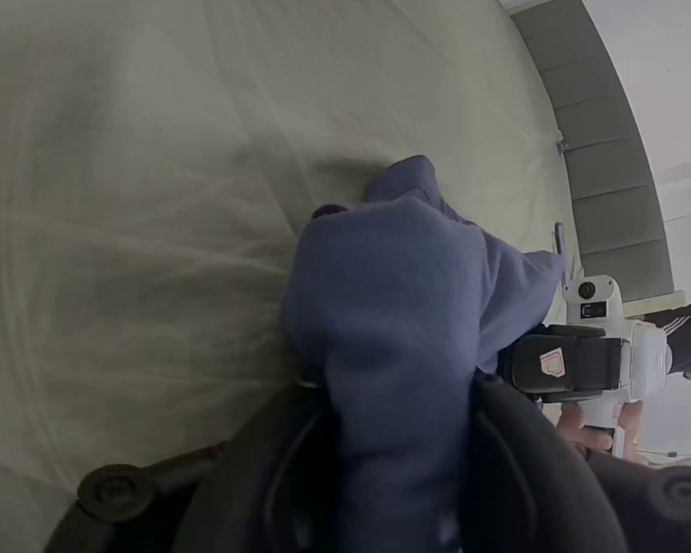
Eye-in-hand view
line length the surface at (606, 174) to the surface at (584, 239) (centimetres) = 20.8
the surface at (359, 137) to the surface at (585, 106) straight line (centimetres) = 106.3
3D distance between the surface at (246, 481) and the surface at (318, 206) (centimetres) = 8.5
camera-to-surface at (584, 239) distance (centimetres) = 80.7
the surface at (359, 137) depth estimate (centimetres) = 13.3
